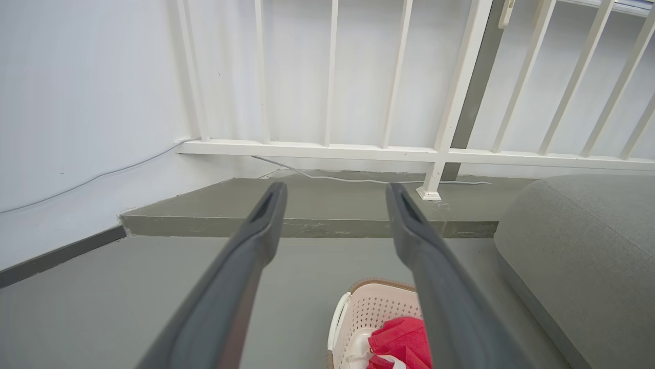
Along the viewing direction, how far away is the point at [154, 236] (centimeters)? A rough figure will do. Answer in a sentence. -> The point at [154, 236] appears at a camera distance of 77 centimeters.
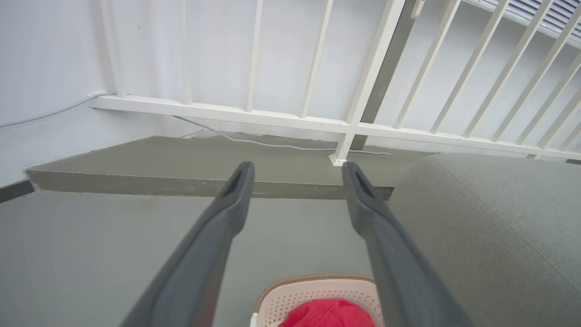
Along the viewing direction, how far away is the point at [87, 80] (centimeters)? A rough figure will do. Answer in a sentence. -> The point at [87, 80] appears at a camera distance of 61 centimeters.
